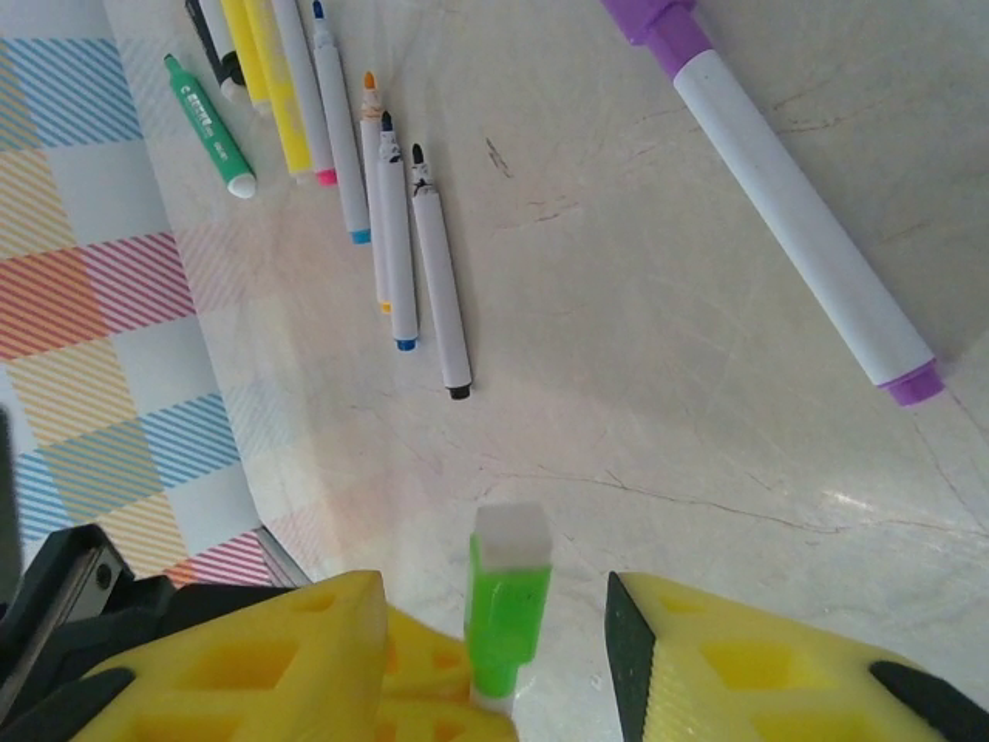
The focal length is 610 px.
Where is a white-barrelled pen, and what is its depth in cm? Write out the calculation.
Location: (430, 224)
Edge pixels: (416, 144), (461, 400)
Apparent span = √((461 - 416)² + (400 - 144)²) = 260 px
True span ≈ 9.0 cm
Depth = focal length · true span / apparent span = 610 · 9.0 / 260 = 21.1 cm
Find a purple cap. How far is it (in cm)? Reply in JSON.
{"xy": [915, 387], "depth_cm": 10.0}
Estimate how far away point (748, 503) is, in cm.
14.3
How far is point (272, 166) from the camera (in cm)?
31.4
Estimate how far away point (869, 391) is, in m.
0.113
